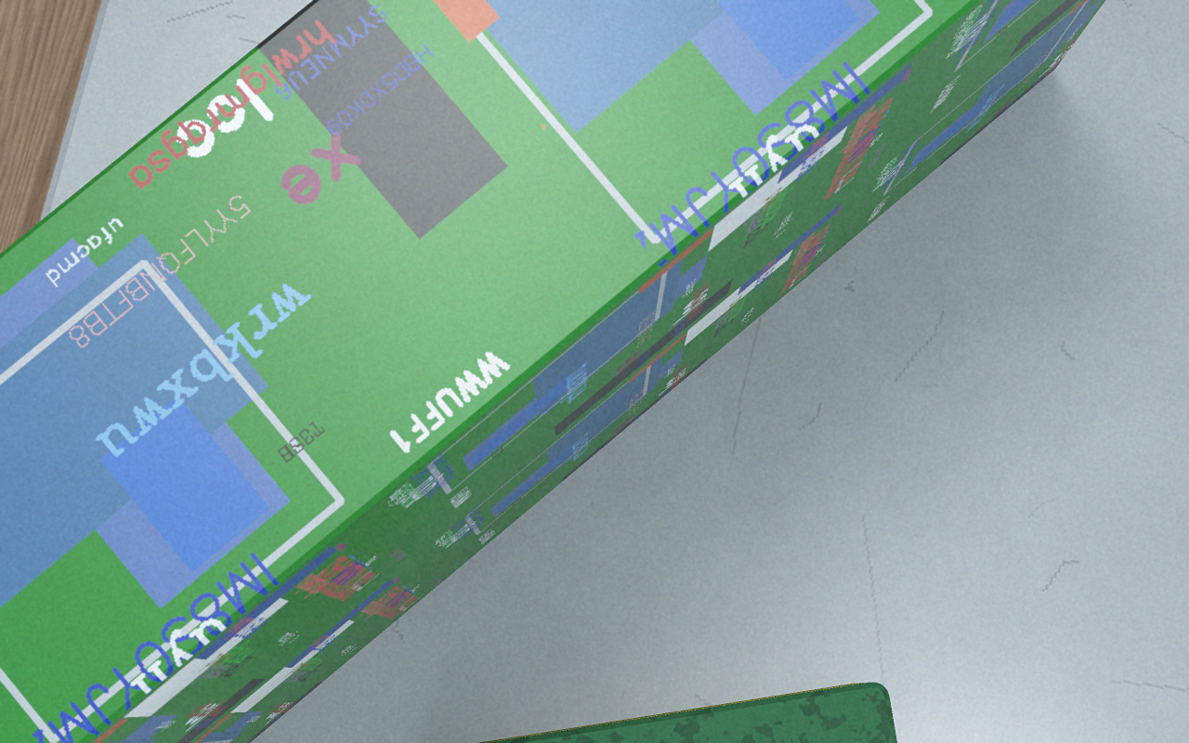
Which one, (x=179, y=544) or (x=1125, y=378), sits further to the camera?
(x=1125, y=378)

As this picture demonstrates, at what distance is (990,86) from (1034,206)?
0.248 ft

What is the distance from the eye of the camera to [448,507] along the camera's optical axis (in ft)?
1.367

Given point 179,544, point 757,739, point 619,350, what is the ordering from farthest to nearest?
point 757,739 → point 619,350 → point 179,544

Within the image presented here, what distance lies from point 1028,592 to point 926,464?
33 millimetres

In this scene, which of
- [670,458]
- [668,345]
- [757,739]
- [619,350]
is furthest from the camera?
[670,458]

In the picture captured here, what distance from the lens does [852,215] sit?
0.497m

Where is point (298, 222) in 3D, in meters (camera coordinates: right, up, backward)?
(-0.039, 0.020, -0.349)

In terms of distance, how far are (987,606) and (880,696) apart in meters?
0.048

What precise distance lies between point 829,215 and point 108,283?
6.15 inches

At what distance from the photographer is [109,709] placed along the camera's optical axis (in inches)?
13.41

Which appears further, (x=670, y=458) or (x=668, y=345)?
(x=670, y=458)

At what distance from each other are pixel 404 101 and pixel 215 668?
86mm

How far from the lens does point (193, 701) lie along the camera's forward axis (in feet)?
1.280

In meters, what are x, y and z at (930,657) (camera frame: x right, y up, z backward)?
(0.068, -0.058, -0.535)

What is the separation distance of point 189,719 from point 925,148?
17.5 centimetres

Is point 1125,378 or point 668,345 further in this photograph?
point 1125,378

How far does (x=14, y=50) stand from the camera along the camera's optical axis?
1.218m

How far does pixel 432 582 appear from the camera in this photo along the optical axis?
51.9cm

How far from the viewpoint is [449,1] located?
352 mm

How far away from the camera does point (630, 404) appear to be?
498 millimetres

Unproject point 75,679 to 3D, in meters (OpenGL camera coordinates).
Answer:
(-0.067, -0.040, -0.341)

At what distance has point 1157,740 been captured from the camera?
20.96 inches
